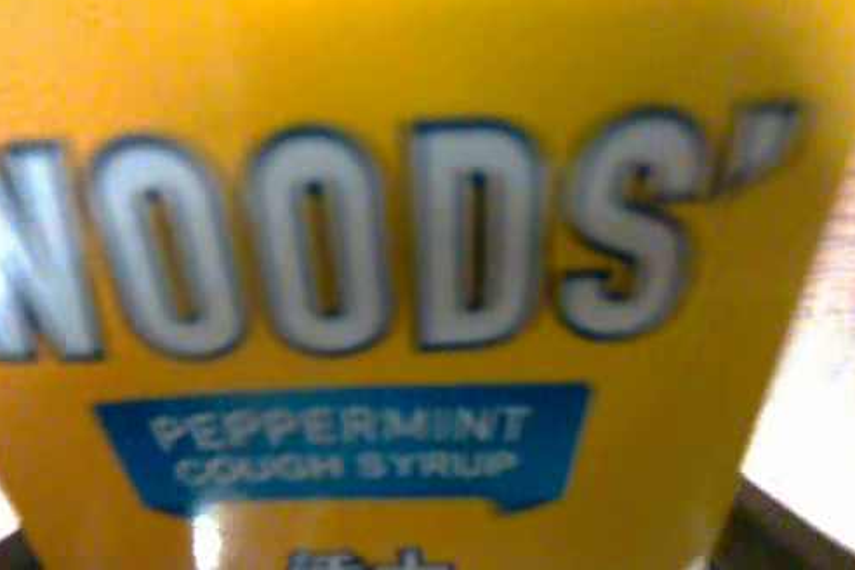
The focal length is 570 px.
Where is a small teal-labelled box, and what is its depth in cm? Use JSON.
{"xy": [459, 440], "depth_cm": 3.7}
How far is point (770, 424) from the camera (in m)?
0.096
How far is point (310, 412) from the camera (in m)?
0.036
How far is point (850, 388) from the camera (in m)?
0.092
